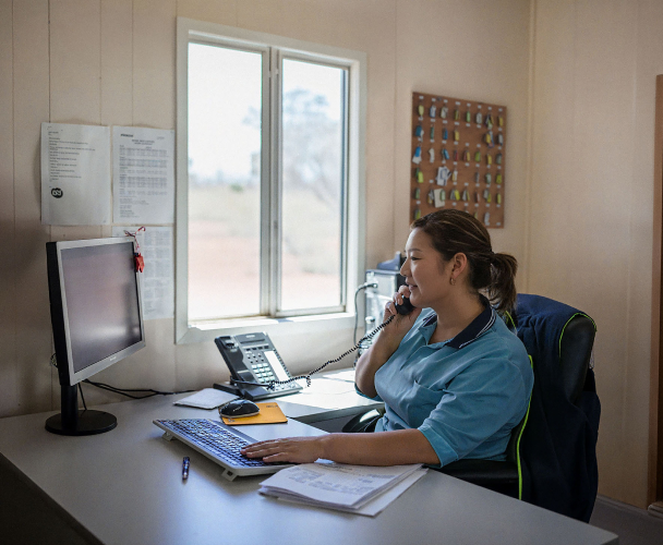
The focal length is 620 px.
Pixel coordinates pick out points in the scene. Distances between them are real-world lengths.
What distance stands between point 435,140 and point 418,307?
1332 millimetres

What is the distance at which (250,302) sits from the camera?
2.64m

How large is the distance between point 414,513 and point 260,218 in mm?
1627

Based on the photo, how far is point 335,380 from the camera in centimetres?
254

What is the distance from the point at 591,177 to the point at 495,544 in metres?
2.39

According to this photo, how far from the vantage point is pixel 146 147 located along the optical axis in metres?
2.24

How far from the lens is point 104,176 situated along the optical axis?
7.08ft

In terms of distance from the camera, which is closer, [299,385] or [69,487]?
[69,487]

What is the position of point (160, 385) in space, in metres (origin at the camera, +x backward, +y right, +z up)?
(-2.32, -0.64, -0.43)

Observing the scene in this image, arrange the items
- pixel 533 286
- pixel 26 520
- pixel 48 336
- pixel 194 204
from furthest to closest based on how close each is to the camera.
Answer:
pixel 533 286 → pixel 194 204 → pixel 48 336 → pixel 26 520

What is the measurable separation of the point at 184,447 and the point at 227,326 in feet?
2.77

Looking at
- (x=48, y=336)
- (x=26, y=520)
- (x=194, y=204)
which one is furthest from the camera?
(x=194, y=204)

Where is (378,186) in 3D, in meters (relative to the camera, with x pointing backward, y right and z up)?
(-2.87, 0.22, 0.40)

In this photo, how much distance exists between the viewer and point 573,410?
168 cm

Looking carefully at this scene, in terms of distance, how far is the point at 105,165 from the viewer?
216 centimetres

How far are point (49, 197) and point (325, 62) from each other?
4.36ft

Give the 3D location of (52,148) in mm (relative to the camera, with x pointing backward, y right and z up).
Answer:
(-2057, -931, 413)

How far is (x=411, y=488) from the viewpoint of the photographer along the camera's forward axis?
139 centimetres

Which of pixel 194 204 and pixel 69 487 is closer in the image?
pixel 69 487

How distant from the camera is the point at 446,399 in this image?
1.57 m

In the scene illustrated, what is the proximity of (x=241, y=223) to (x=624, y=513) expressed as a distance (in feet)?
7.25

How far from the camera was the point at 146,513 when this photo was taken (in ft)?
4.18

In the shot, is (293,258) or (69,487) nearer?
(69,487)
